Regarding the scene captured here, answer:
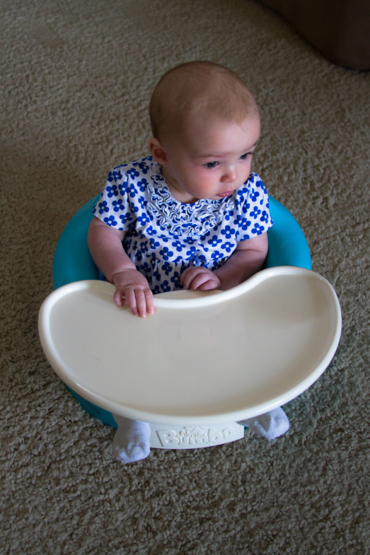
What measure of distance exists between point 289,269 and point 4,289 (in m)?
0.56

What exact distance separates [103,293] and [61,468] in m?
0.30

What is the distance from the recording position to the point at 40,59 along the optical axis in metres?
1.41

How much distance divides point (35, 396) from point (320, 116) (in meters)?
0.96

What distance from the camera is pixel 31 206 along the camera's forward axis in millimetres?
1131

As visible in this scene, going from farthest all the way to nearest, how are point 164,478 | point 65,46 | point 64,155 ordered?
point 65,46 → point 64,155 → point 164,478

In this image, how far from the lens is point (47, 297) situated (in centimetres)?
71

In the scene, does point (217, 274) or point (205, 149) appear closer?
point (205, 149)

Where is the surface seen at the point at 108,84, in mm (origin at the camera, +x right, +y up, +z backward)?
(-200, 504, -1363)

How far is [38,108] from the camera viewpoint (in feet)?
4.29

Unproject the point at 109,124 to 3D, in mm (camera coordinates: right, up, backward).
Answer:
(-185, 375, -1276)

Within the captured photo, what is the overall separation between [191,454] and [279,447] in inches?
5.6

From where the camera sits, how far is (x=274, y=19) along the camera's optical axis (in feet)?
5.08

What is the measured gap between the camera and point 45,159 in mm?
1210

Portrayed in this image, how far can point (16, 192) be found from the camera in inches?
45.4

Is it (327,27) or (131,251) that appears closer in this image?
(131,251)

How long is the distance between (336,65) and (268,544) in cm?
123

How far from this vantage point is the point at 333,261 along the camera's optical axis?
1.06 meters

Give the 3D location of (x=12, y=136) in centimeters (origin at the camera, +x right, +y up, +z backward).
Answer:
(-41, 34, -125)

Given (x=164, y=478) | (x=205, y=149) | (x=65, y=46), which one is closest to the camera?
(x=205, y=149)

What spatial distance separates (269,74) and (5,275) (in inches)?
34.6

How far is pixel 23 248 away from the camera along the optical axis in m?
1.07

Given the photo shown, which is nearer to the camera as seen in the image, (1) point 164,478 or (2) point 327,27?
(1) point 164,478
